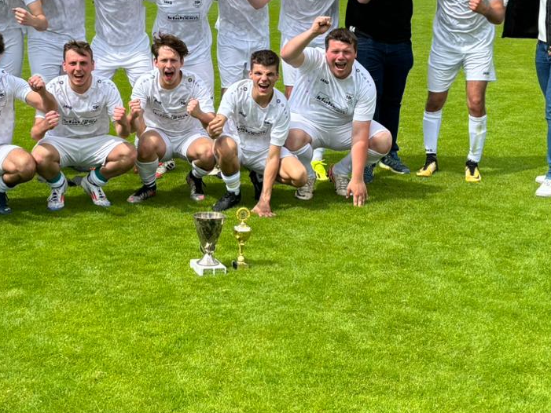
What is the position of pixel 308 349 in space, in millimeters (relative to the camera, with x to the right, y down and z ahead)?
(141, 641, 4215)

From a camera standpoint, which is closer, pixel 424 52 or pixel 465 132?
pixel 465 132

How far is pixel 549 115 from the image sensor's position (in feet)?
23.1

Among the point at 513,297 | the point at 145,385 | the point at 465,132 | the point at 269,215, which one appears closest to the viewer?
the point at 145,385

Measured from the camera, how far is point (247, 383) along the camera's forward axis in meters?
3.86

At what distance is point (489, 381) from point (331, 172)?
3.36 m

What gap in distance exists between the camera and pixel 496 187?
728cm

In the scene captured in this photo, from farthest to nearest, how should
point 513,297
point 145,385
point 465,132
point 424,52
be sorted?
point 424,52 > point 465,132 > point 513,297 > point 145,385

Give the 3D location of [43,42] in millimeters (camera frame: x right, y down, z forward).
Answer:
(-1989, -1399, 7438)

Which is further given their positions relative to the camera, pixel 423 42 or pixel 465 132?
pixel 423 42

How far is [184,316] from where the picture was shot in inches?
176

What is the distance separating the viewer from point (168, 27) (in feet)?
24.2

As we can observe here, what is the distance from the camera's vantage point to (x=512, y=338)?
14.6 ft

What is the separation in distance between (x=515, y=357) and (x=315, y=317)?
36.6 inches

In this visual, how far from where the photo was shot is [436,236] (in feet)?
19.5

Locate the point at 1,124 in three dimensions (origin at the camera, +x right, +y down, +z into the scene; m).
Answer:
(-1.97, -0.58, 6.25)

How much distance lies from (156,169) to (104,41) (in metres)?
1.47

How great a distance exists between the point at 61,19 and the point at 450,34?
3.26 m

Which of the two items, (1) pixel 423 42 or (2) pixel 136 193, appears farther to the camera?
(1) pixel 423 42

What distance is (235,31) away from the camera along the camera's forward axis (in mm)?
7707

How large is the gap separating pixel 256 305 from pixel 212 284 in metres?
0.36

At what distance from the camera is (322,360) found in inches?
162

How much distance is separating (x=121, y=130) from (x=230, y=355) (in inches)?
109
